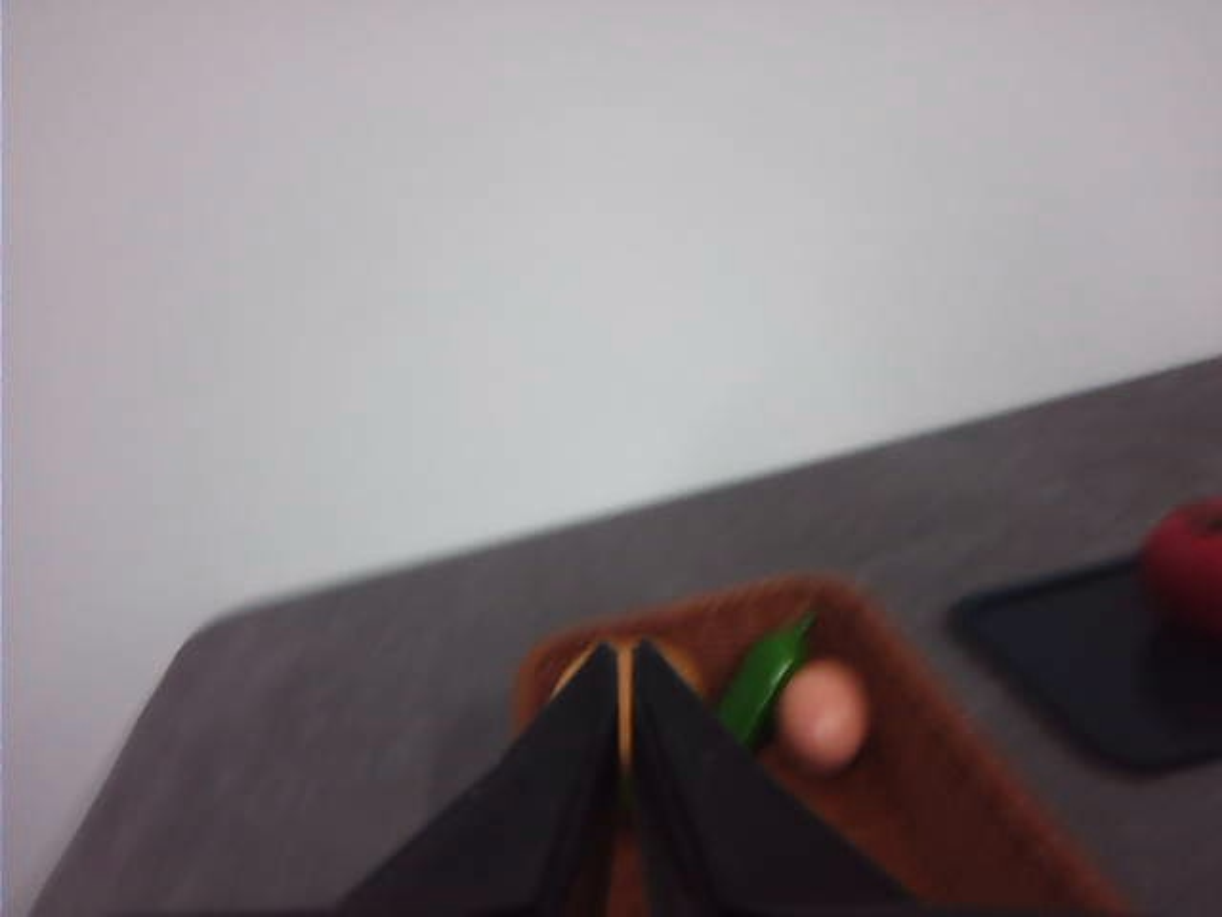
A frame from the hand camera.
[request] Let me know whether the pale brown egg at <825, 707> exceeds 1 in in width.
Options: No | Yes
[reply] Yes
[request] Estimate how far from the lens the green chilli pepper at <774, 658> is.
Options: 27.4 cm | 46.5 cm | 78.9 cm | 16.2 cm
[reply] 46.5 cm
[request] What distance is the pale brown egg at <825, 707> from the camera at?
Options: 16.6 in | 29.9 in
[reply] 16.6 in
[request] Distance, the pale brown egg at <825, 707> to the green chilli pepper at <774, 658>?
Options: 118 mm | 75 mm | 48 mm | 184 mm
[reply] 48 mm
